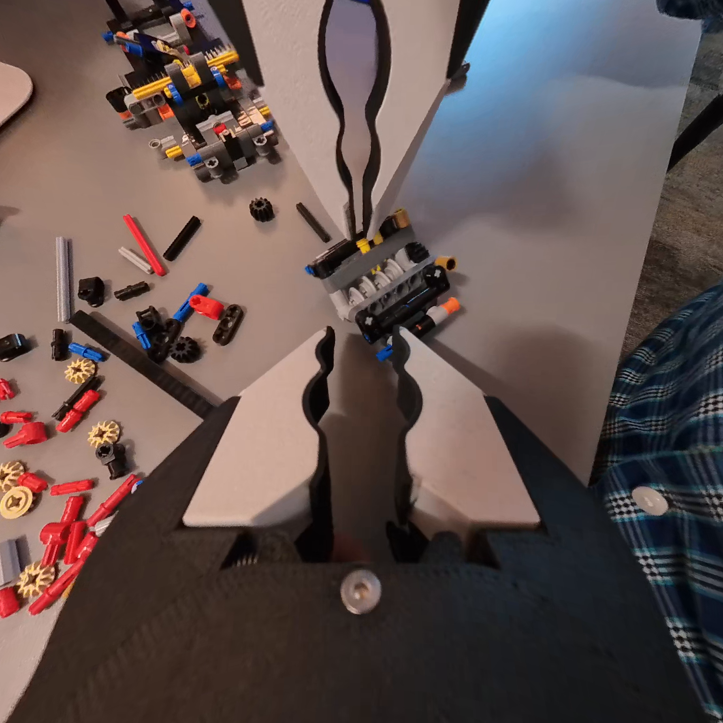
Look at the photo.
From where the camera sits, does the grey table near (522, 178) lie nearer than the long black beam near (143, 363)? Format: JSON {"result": false}
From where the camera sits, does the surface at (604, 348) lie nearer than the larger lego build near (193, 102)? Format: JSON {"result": true}
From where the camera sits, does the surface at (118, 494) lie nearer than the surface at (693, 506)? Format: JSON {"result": false}
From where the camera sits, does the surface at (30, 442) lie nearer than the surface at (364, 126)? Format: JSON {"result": true}
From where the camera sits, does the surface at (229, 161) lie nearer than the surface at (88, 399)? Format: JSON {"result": false}
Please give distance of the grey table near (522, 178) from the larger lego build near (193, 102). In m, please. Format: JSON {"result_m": 0.216}
